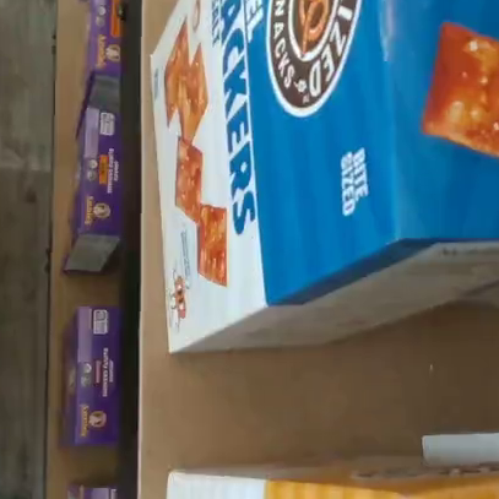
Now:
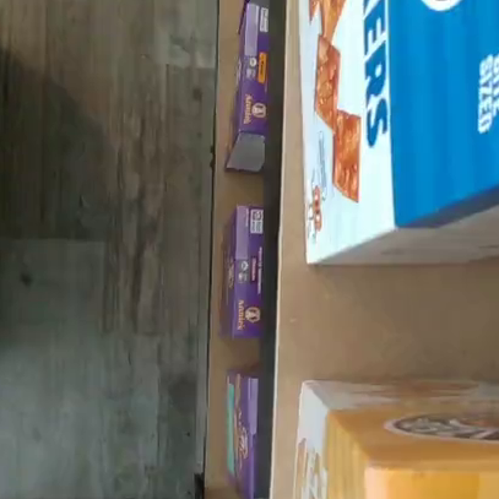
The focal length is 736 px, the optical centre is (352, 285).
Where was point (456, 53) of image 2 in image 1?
[319, 151]
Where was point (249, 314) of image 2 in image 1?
[93, 419]
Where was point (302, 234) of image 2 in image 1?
[163, 324]
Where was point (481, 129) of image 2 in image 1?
[345, 212]
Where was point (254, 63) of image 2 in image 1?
[94, 165]
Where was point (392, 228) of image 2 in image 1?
[264, 306]
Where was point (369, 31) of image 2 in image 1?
[233, 133]
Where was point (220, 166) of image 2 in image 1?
[56, 269]
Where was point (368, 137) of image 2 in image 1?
[235, 226]
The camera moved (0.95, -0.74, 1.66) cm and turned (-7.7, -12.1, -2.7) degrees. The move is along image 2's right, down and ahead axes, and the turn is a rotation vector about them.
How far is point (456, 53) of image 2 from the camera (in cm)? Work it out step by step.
Same point in image 1: (319, 151)
Lens distortion: small
Without the rotation = (319, 151) rotated by (7.7, 12.1, 2.7) degrees = (487, 45)
Disparity in x = 487 − 456 = 31 px
Pixels from centre = 487 − 352 = 135 px
Depth = (focal length × move right − pixels from centre × move ahead) / disparity = (736 × 0.95 − 135 × 1.66) / 31 = (699.2 − 224.1) / 31 = 475.1 / 31 = 15.3 cm
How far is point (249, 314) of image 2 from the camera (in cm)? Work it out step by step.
Same point in image 1: (93, 419)
Lens distortion: small
Without the rotation = (93, 419) rotated by (7.7, 12.1, 2.7) degrees = (257, 306)
Disparity in x = 257 − 249 = 8 px, too small to triangulate
Estimated depth ≈ 76.2 cm
